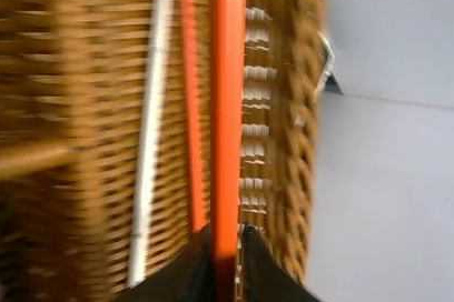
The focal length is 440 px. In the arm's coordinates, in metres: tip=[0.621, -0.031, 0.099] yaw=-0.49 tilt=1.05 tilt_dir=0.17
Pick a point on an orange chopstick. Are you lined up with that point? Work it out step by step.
Orange chopstick: pixel (221, 23)
Spot straight below the gripper: (105, 194)
Error right in the picture: about -0.035 m, after correcting for the viewing angle (in raw pixels, the point is right of the landing spot)
Error up in the picture: about 0.066 m
Picture right, in the arm's axes = (cos(yaw), sin(yaw)) = (cos(-0.49), sin(-0.49)) = (0.882, -0.471)
Picture up, in the arm's axes = (-sin(yaw), cos(yaw)) = (0.471, 0.882)
Move = error right * picture right + error up * picture up = -0.035 * (0.882, -0.471) + 0.066 * (0.471, 0.882) = (0.000, 0.075) m
Target = tip + move = (0.621, -0.031) + (0.000, 0.075) = (0.621, 0.044) m
Length of the move = sqrt(0.000^2 + 0.075^2) = 0.075 m
Lined up (within 0.02 m)? 0.075 >= 0.02, so no
